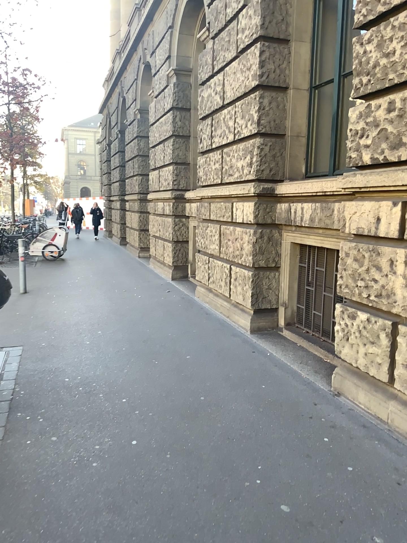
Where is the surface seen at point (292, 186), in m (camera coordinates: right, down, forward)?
(0.96, -0.84, 4.79)

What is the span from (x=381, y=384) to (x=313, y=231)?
178 centimetres

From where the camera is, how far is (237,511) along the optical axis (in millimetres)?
2223

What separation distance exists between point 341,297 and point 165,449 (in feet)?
6.07

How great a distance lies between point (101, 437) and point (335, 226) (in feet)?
8.42

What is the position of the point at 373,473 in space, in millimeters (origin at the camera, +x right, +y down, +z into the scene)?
(975, 1187, 2570)

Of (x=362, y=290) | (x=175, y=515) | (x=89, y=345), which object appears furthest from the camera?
(x=89, y=345)

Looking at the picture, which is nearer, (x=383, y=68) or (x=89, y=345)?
(x=383, y=68)

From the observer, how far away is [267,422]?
316 cm

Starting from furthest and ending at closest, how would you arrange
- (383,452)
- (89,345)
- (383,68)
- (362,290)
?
(89,345)
(362,290)
(383,68)
(383,452)

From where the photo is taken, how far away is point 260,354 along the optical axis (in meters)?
4.71

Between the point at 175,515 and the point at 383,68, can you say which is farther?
the point at 383,68

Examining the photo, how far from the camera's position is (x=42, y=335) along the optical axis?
16.4 feet

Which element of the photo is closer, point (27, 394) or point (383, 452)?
point (383, 452)

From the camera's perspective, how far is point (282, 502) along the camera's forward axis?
230cm

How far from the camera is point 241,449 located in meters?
2.79

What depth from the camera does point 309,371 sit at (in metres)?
4.18

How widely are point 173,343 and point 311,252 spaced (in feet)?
5.90

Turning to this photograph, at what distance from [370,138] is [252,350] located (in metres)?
2.55

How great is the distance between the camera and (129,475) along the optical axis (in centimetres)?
250

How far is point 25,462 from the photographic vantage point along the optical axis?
263 cm

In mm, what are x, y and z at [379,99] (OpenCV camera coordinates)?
(1225, -1148, 3111)

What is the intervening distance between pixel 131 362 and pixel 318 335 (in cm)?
201
